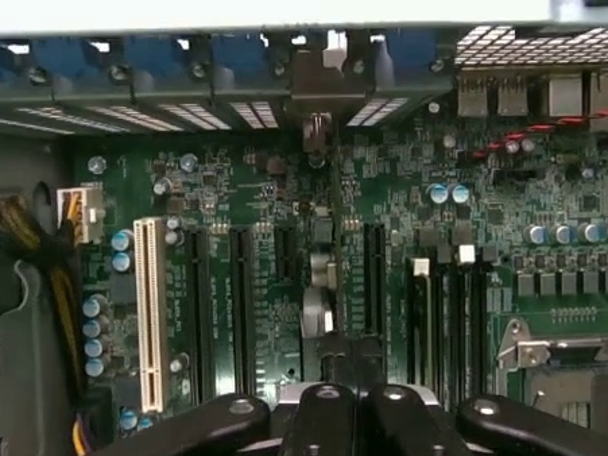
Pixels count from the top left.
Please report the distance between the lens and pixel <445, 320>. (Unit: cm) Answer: approx. 24.8 centimetres
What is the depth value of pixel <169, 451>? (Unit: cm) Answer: approx. 9.0 centimetres
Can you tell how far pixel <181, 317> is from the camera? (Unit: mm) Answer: approx. 248 millimetres
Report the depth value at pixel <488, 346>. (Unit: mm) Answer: approx. 251 millimetres
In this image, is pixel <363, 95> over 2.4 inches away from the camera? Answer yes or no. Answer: yes
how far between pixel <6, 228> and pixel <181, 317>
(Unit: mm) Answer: approx. 92 millimetres
